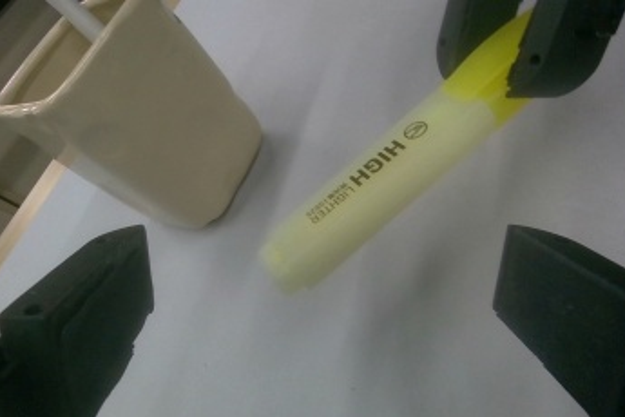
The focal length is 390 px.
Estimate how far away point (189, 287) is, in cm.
21.9
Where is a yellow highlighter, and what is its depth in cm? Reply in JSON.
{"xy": [468, 107], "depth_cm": 11.6}
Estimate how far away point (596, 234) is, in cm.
13.7
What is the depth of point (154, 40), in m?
0.173
